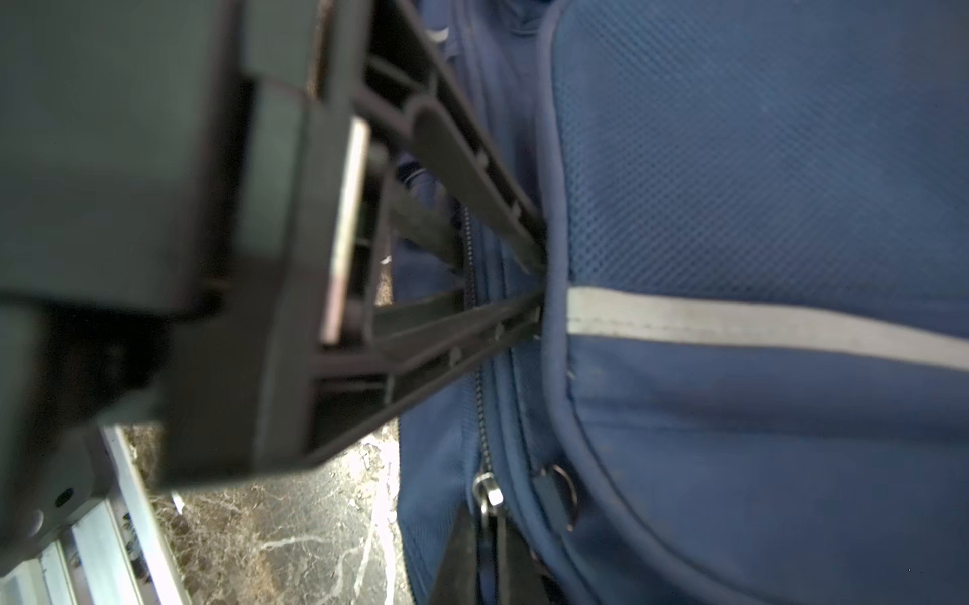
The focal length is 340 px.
Query: Can you tell me how I should move the hand, sideways, vertically and forward or back, to get to the student bag located at [735, 157]?
Result: The student bag located at [735, 157] is 6.4 cm to the right, 8.0 cm up and 2.8 cm forward.
